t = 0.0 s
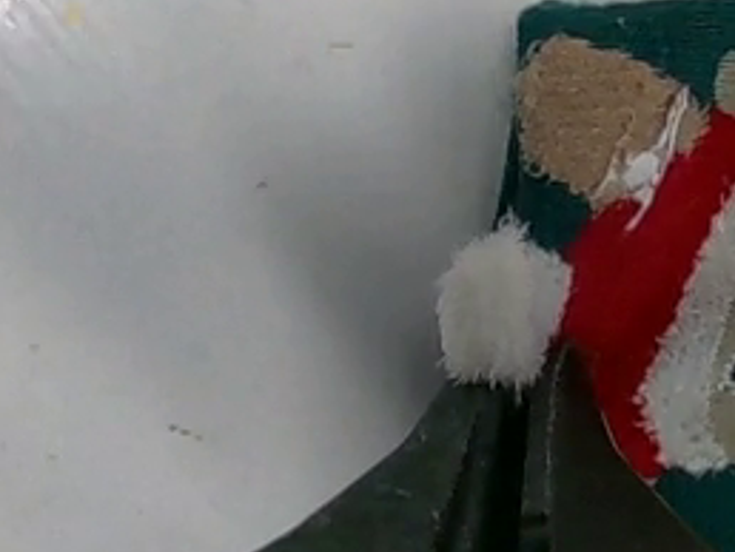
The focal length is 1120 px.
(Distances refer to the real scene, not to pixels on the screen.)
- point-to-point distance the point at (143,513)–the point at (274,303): 1.3 inches
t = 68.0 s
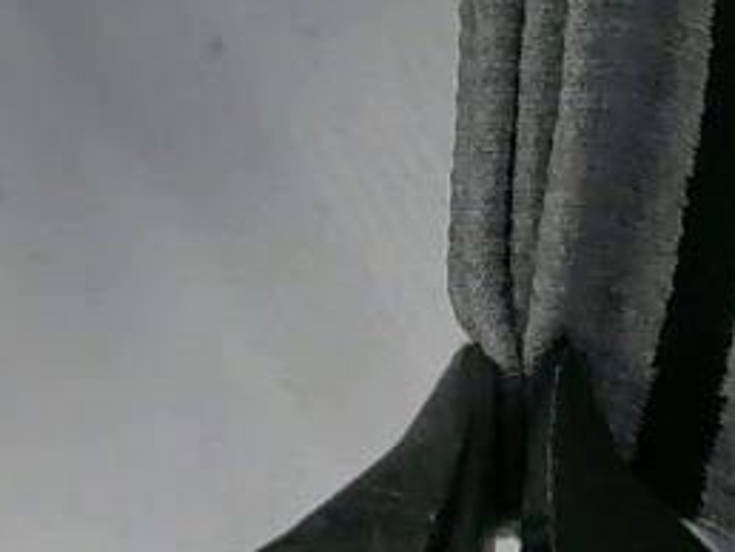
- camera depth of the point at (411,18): 6.8 inches
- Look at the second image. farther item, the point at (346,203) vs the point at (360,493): the point at (346,203)
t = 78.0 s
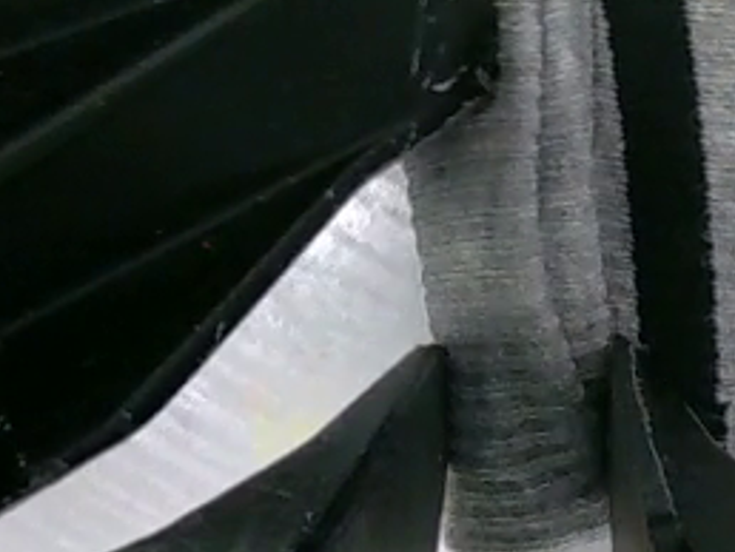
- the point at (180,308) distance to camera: 3.9 inches
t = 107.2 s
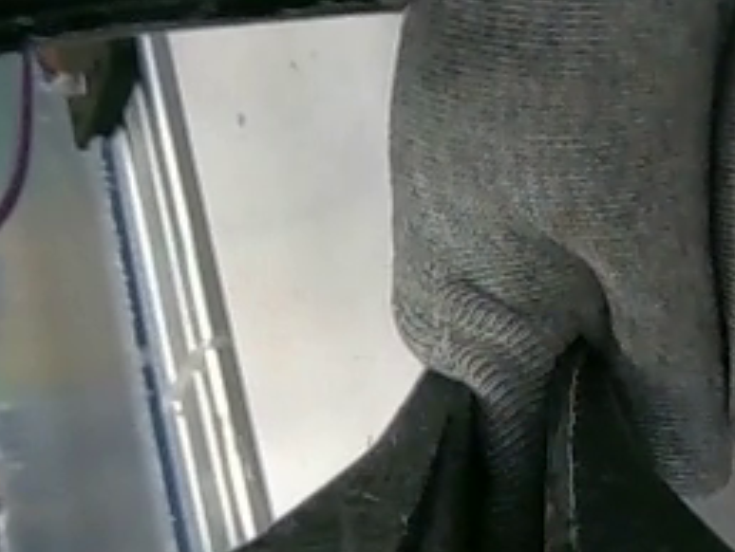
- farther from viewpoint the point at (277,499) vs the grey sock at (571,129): the point at (277,499)
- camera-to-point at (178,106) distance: 14.3 inches
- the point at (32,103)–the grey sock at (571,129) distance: 19.6 inches
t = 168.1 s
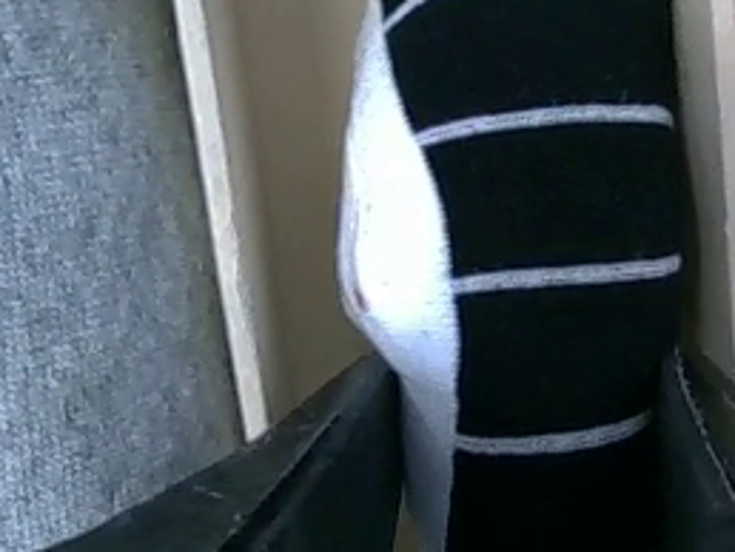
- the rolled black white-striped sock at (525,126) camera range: 4.9 inches
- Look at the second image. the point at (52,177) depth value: 9.6 inches
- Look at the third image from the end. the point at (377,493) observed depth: 3.9 inches
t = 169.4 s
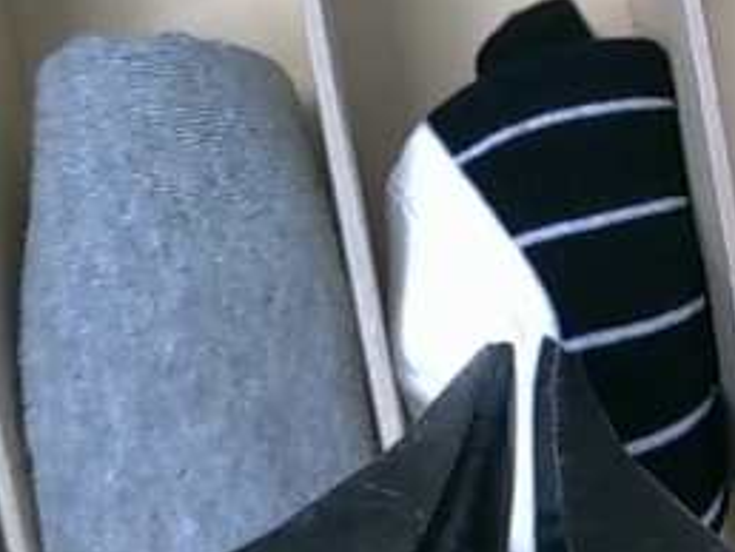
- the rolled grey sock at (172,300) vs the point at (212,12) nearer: the rolled grey sock at (172,300)
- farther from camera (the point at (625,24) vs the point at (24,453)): the point at (625,24)
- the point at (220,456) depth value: 6.6 inches
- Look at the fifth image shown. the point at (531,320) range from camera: 4.9 inches
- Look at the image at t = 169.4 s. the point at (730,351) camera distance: 7.0 inches
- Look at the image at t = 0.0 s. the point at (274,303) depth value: 5.7 inches
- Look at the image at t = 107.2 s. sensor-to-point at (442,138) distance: 5.2 inches
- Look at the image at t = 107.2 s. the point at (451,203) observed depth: 5.2 inches
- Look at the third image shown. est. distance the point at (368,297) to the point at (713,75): 2.2 inches
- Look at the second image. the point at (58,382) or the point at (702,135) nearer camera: the point at (702,135)
